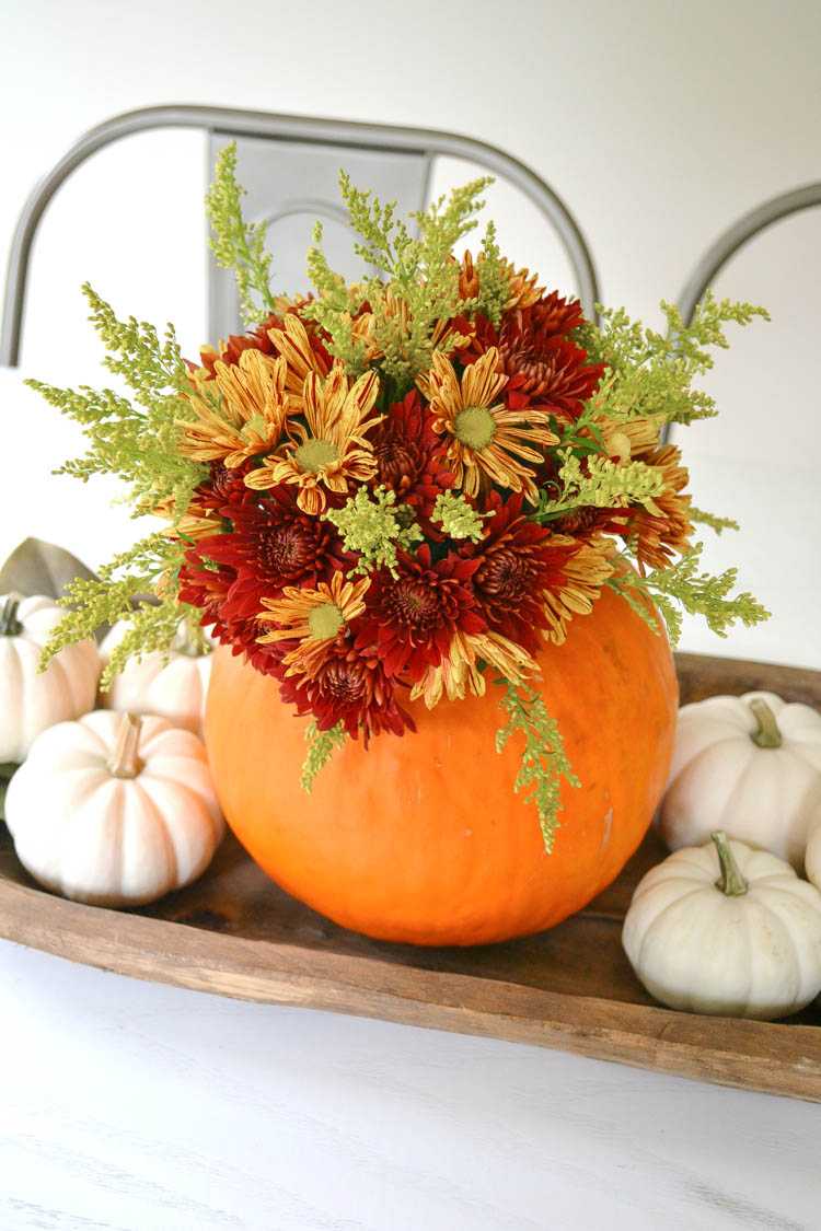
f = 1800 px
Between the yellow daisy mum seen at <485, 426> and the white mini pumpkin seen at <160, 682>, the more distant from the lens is the white mini pumpkin.
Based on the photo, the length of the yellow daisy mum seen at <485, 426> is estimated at 7.0cm.
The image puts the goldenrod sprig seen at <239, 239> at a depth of 74.8cm.
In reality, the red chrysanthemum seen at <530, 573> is 5.7cm wide.
